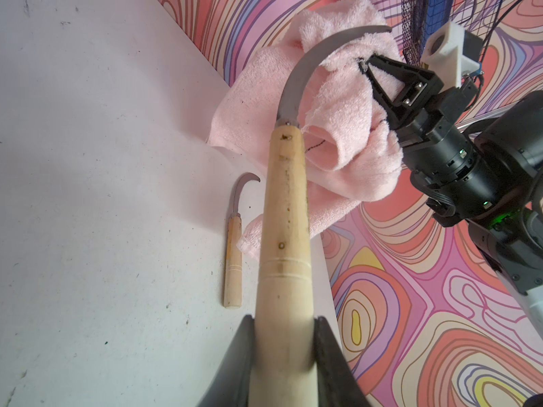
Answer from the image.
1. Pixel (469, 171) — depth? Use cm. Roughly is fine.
Roughly 22 centimeters.
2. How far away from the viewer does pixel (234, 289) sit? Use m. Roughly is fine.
Roughly 0.31 meters.
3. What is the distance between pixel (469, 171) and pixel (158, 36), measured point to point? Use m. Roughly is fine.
Roughly 0.45 meters.
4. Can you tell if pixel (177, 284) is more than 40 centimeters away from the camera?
No.
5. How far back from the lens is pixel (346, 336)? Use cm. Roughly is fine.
Roughly 74 centimeters.
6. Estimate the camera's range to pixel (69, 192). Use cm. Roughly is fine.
Roughly 20 centimeters.
